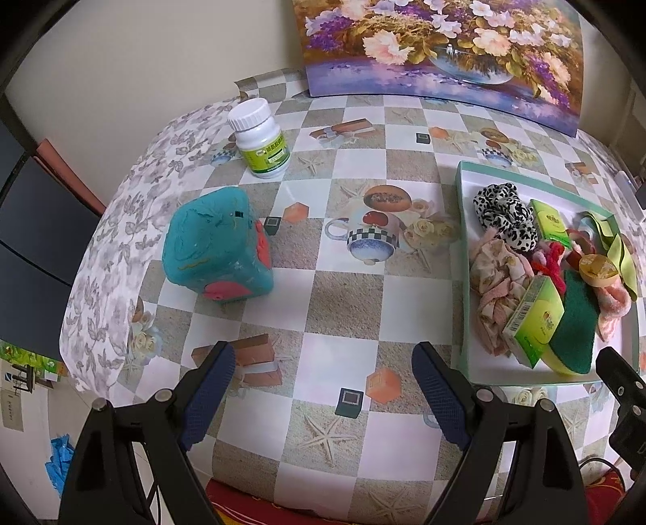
Prompt: Is it the case that pixel [450, 255] is closer to the camera than pixel [376, 87]? (yes/no)
Response: Yes

Prompt: How far would I have to move to get from pixel [197, 309] to pixel [376, 87] in a straight line (centimeters)? No need to be exact. Leave out the unit.
Response: 46

Prompt: How far is pixel [293, 281] from where the picture was taken (centimeters)? No need to be exact. Leave out the unit.
Response: 24

Prompt: distance pixel [395, 289] and pixel [450, 255]
I need it in centimeters. No need to be exact. Leave out the unit.
Response: 7

Prompt: Tell me how far into the scene pixel [195, 106] sits, measured from the camera. I need it in centimeters. No need to be exact. Leave out the unit.
Response: 50

Prompt: Work out how far pixel [195, 106] is from pixel [293, 281]. I need it in centimeters. No need to be exact. Leave out the unit.
Response: 63

Prompt: Camera-to-pixel [395, 289] range (centimeters)? No need to be exact. Leave out the unit.
Response: 22

Prompt: Along the viewing direction, how far away is pixel [137, 203] (centimeters)? No need to be exact. Leave out the unit.
Response: 37

